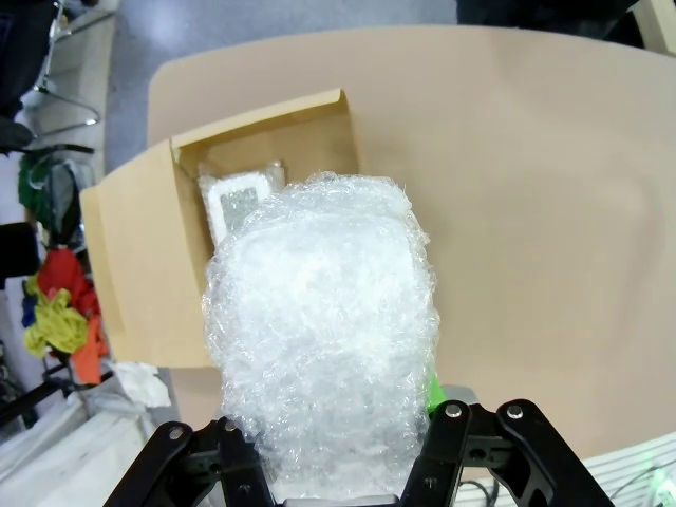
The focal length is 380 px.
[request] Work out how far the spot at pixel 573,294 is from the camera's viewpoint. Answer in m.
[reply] 0.413 metres
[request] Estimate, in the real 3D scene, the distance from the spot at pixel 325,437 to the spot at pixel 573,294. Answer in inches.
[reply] 16.9 inches
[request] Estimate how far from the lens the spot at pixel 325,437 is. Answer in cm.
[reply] 9.6 centimetres
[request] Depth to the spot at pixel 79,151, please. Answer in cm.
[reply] 129.0 centimetres
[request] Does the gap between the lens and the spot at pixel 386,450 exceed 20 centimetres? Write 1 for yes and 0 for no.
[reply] 0
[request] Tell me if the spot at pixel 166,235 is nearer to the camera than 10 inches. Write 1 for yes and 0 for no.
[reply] 0
